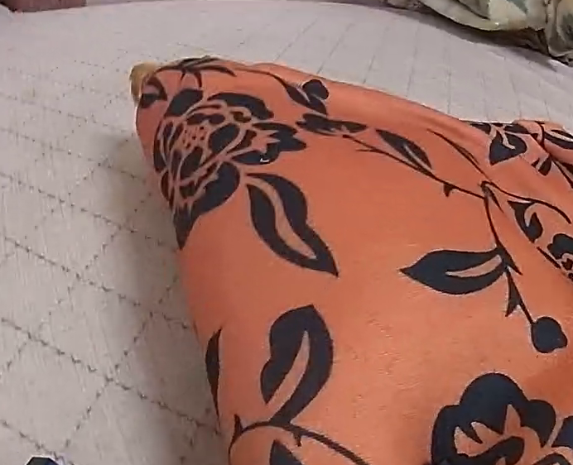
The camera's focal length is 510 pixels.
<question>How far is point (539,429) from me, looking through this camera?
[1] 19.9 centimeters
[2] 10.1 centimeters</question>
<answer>2</answer>
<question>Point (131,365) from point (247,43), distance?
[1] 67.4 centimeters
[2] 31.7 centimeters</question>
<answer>2</answer>
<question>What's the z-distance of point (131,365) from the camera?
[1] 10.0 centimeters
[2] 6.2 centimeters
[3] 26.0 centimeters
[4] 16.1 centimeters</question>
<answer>4</answer>
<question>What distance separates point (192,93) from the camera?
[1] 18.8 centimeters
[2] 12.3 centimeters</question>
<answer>1</answer>
